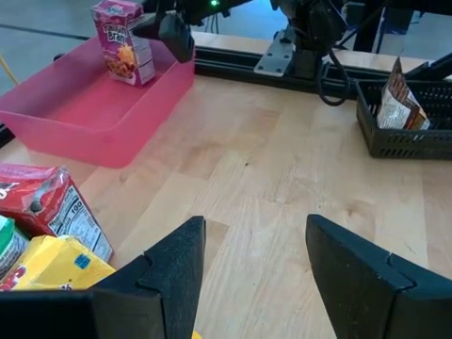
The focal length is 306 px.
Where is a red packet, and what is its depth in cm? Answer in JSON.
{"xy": [16, 192], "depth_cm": 19.1}
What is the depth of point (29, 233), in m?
0.204
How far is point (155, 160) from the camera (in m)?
0.392
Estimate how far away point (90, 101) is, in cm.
49.7
